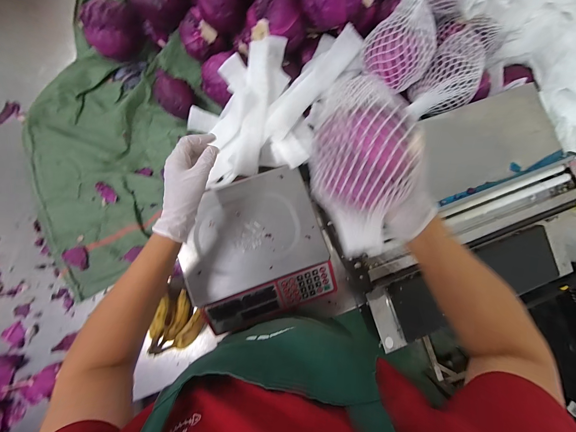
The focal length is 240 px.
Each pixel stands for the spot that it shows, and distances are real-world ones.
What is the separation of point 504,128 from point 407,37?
27.3 cm

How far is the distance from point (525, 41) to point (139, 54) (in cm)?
95.4

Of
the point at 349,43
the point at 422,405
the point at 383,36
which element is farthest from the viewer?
the point at 349,43

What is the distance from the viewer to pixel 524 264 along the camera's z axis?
0.536 m

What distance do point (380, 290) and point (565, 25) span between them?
687 mm

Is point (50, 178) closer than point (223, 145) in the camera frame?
No

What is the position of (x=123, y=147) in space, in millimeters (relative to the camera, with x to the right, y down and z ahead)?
(-421, -174, 623)

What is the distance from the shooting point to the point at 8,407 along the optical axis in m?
0.547

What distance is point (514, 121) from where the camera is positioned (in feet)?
1.612

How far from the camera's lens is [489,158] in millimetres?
492

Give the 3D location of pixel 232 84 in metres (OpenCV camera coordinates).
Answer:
(-0.116, -0.276, 0.513)

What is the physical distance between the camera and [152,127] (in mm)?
629

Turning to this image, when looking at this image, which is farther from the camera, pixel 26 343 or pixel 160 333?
pixel 26 343

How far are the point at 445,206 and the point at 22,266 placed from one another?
984 mm

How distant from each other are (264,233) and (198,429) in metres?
0.324

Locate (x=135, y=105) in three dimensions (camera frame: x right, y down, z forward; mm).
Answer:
(-395, -284, 631)

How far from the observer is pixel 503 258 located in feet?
1.770

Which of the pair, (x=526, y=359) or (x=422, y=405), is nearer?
(x=422, y=405)

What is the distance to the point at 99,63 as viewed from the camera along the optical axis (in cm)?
63.3

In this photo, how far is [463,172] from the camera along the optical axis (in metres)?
0.489

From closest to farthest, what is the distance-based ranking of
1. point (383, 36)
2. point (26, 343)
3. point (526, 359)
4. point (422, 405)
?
1. point (422, 405)
2. point (526, 359)
3. point (383, 36)
4. point (26, 343)

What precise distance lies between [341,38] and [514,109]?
37.7cm

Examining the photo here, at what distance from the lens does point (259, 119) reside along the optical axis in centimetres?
52.4
